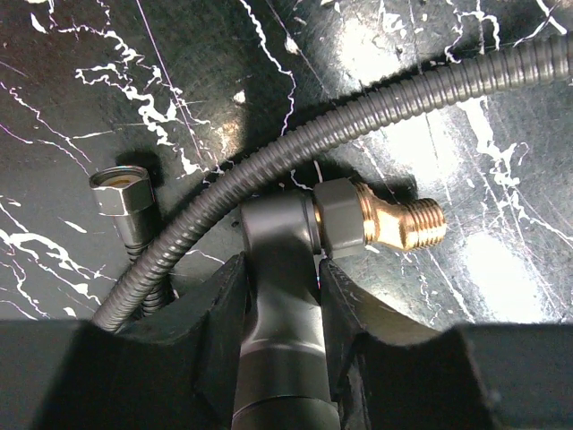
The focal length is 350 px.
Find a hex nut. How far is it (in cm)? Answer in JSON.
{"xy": [337, 201], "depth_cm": 12.7}
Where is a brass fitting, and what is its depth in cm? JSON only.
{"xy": [413, 226], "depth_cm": 13.4}
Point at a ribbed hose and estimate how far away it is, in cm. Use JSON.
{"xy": [532, 63], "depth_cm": 10.6}
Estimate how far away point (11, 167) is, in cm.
15.2
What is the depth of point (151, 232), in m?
0.158
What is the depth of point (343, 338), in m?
0.090
